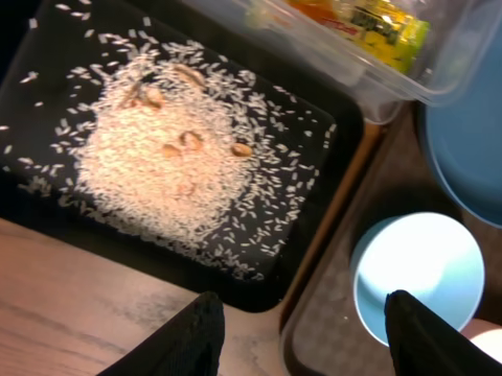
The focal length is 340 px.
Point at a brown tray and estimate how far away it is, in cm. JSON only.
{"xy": [331, 348], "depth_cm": 32.5}
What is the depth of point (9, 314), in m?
0.269
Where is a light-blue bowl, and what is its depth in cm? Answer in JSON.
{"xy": [416, 255], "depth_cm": 32.9}
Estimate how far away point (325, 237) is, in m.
0.315
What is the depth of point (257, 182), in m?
0.296
